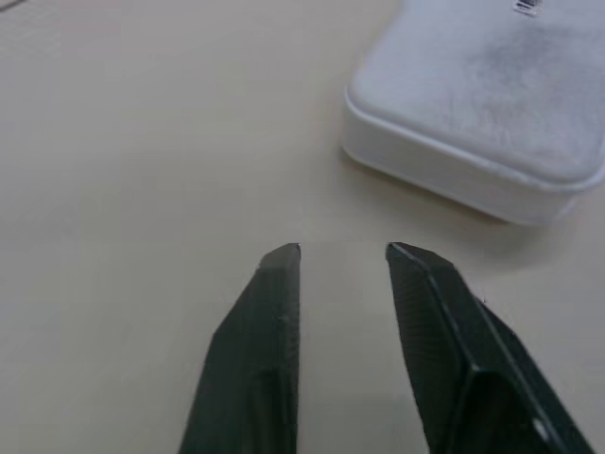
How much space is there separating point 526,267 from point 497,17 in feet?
0.31

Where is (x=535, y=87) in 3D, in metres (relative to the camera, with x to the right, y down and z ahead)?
(0.076, -0.046, 0.119)

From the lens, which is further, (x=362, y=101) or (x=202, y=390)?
(x=362, y=101)

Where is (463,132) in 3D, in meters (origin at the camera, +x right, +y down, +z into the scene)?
(0.049, -0.029, 0.112)

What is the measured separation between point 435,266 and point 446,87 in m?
0.07

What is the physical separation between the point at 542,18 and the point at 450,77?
0.170ft

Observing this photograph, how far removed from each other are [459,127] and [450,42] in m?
0.04

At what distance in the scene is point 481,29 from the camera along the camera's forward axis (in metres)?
0.13

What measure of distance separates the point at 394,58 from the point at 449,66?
19 mm

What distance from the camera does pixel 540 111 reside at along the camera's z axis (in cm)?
11.4

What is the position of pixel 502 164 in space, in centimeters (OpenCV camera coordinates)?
(5.9, -1.9, 11.0)

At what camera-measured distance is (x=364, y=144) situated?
0.13 meters

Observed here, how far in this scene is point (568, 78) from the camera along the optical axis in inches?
4.77

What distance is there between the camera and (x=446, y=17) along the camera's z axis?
138 millimetres

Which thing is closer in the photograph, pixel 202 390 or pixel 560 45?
pixel 202 390

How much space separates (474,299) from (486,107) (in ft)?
0.24

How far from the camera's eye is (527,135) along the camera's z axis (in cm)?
11.0

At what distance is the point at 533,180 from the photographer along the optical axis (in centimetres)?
10.8

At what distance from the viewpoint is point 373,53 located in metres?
0.13

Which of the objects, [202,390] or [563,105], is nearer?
[202,390]

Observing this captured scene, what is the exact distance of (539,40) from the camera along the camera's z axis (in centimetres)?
13.1
